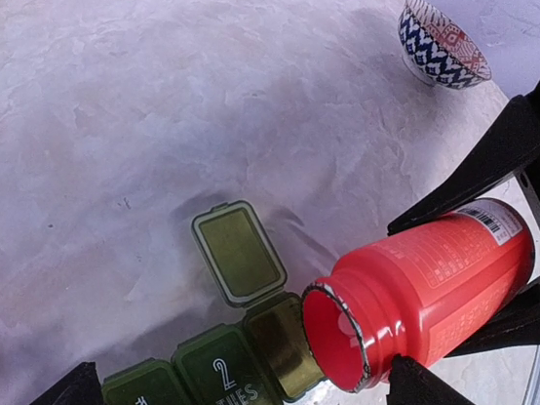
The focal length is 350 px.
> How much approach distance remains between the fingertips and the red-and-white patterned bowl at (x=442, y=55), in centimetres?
21.7 centimetres.
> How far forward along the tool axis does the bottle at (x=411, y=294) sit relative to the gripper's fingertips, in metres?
0.009 metres.
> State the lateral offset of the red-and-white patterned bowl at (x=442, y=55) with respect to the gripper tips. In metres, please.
0.176 metres right.
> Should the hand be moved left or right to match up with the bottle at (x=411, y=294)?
Right.
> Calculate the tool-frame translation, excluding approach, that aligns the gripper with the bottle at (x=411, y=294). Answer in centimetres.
5.0 centimetres right, 2.5 centimetres up.
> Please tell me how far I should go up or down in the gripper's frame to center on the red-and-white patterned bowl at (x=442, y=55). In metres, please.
0.103 metres up.
